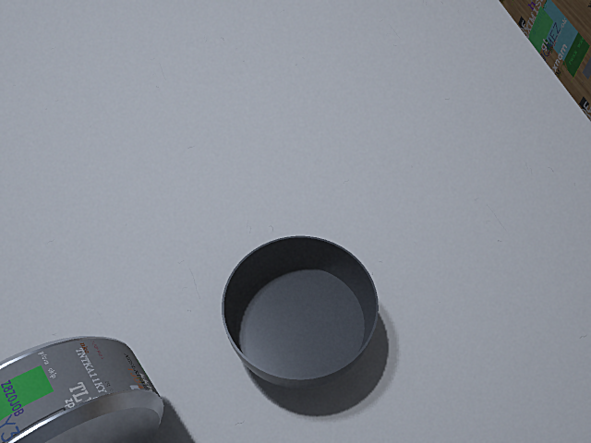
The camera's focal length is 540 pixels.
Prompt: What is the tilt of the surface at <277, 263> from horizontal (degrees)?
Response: 77°

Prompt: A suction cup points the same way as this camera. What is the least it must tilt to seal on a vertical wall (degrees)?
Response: 56°

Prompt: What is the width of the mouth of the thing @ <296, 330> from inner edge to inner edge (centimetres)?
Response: 7.1cm

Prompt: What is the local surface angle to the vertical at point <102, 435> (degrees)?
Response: 0°

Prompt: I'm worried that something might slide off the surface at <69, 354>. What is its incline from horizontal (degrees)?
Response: 36°

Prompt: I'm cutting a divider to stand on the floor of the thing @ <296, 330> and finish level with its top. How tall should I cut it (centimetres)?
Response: 2.5cm

